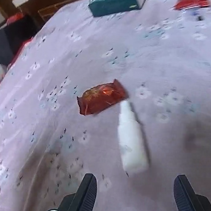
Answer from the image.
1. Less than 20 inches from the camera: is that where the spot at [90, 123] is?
yes
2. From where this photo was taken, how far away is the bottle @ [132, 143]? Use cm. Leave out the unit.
21.4
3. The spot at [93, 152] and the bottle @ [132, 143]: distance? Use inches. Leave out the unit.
2.9
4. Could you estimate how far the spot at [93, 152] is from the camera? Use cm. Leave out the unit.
26.3
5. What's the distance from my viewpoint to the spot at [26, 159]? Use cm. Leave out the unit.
31.6
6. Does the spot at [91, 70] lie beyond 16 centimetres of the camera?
yes
